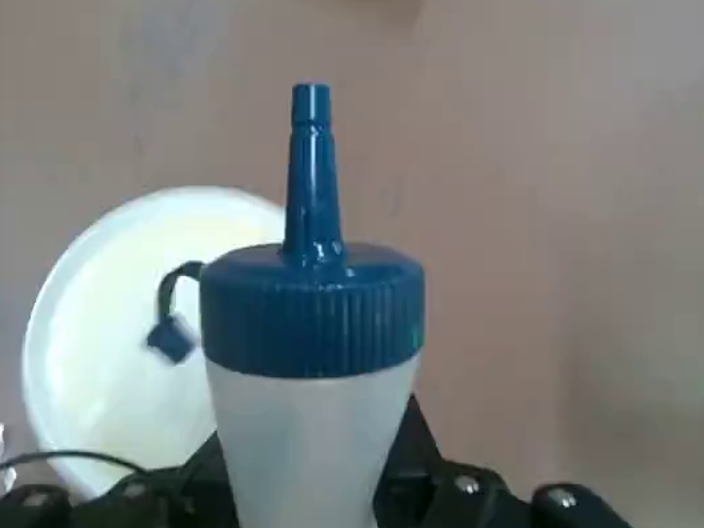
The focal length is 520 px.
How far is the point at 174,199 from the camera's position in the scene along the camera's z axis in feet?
0.993

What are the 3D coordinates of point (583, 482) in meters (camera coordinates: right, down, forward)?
(0.183, 0.173, 0.406)

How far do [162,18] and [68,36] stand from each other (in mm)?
61

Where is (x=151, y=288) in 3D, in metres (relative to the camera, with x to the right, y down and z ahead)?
(-0.116, 0.014, 0.300)

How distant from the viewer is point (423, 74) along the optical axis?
0.435 meters

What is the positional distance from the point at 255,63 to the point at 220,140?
7.0cm

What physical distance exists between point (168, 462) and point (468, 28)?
1.418 ft

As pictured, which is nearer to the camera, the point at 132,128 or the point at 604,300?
the point at 132,128

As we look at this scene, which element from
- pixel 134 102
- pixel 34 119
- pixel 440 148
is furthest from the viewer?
pixel 440 148

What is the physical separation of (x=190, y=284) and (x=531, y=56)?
400 millimetres

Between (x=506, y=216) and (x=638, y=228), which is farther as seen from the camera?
(x=638, y=228)

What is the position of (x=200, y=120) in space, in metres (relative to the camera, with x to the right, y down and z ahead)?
(-0.100, -0.095, 0.341)

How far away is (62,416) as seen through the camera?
26.2 cm

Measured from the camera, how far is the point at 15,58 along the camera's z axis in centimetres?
30.2

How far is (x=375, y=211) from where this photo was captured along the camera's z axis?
1.255 ft

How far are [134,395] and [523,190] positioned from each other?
348mm

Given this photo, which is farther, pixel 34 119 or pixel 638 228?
pixel 638 228

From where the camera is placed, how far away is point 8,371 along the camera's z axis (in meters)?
0.266

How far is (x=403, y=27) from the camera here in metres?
0.438

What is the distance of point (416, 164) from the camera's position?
40.9 centimetres

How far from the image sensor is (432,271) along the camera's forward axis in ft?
1.285

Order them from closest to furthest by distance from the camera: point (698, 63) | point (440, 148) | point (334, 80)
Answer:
point (334, 80)
point (440, 148)
point (698, 63)

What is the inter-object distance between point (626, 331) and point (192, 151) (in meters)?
0.402
